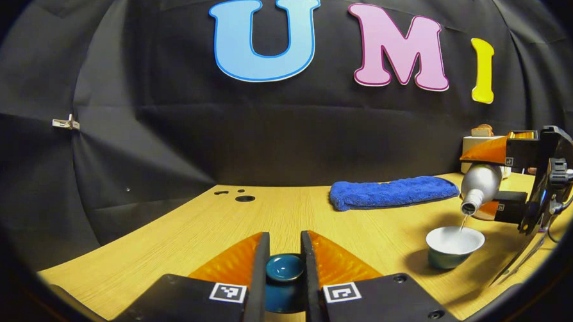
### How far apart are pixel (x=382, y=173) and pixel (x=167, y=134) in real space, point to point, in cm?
73.7

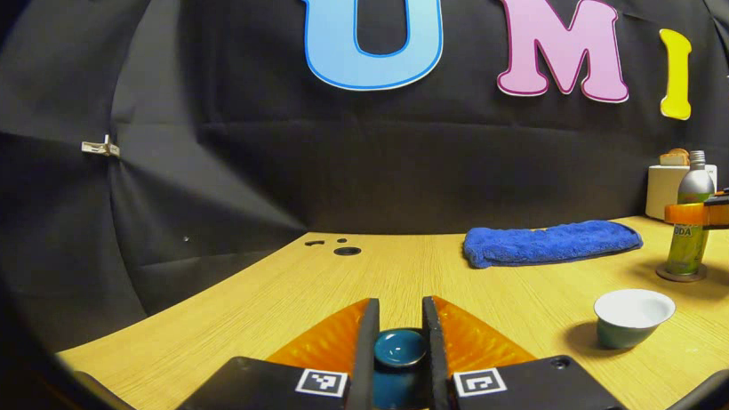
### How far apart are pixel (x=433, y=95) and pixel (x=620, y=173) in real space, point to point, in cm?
56.3

